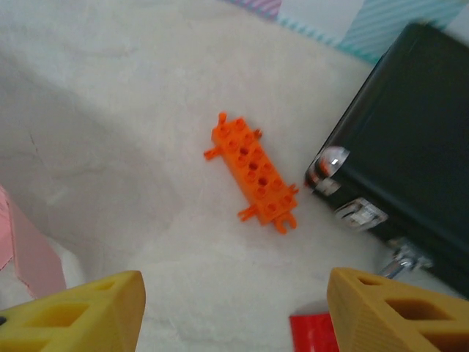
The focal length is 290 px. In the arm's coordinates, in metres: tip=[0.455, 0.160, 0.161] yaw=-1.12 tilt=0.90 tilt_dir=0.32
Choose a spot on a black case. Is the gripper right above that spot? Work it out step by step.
Black case: at (410, 147)
Where the gripper would land: (206, 298)
Error right in the image ≈ 0.148 m
Error up in the image ≈ 0.105 m
Image right, in the arm's axes = (cos(yaw), sin(yaw)) = (cos(-1.12), sin(-1.12)) = (0.436, -0.900)
Image up, in the arm's axes = (-sin(yaw), cos(yaw)) = (0.900, 0.436)
Move = error right · image right + error up · image up = 0.148 · (0.436, -0.900) + 0.105 · (0.900, 0.436) = (0.159, -0.087) m
Goal = tip + move = (0.455, 0.160) + (0.159, -0.087) = (0.614, 0.073) m
Length of the move = √(0.159² + (-0.087)²) = 0.181 m
Lined up (within 0.02 m)? 0.181 ≥ 0.02, so no
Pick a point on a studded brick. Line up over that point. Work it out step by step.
Studded brick: at (253, 171)
Where the gripper would land: (206, 298)
Error right in the image ≈ 0.036 m
Error up in the image ≈ 0.099 m
Image right, in the arm's axes = (cos(yaw), sin(yaw)) = (cos(-1.12), sin(-1.12)) = (0.436, -0.900)
Image up, in the arm's axes = (-sin(yaw), cos(yaw)) = (0.900, 0.436)
Move = error right · image right + error up · image up = 0.036 · (0.436, -0.900) + 0.099 · (0.900, 0.436) = (0.105, 0.011) m
Goal = tip + move = (0.455, 0.160) + (0.105, 0.011) = (0.560, 0.171) m
Length of the move = √(0.105² + 0.011²) = 0.106 m
Lined up before moving (within 0.02 m)? 0.106 ≥ 0.02, so no
